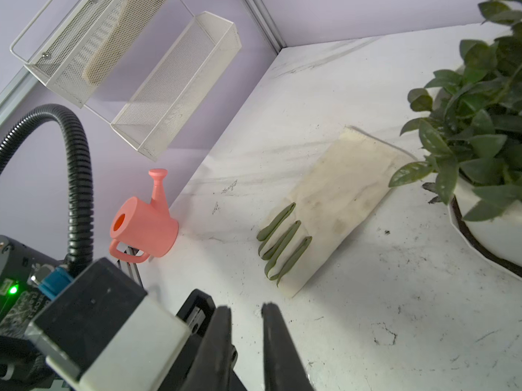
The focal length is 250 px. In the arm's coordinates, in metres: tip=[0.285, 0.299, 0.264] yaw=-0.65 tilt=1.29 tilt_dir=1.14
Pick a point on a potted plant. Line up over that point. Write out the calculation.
Potted plant: pixel (511, 124)
Spot straight below the gripper: (395, 378)
Error right in the image ≈ 0.138 m
Error up in the image ≈ 0.094 m
Image right, in the arm's axes = (cos(yaw), sin(yaw)) = (cos(-0.65), sin(-0.65)) = (0.796, -0.605)
Image up, in the arm's axes = (-sin(yaw), cos(yaw)) = (0.605, 0.796)
Move = error right · image right + error up · image up = 0.138 · (0.796, -0.605) + 0.094 · (0.605, 0.796) = (0.167, -0.009) m
Goal = tip + move = (0.285, 0.299) + (0.167, -0.009) = (0.452, 0.290) m
Length of the move = √(0.167² + (-0.009)²) = 0.167 m
Lined up before moving (within 0.02 m)? 0.167 ≥ 0.02, so no
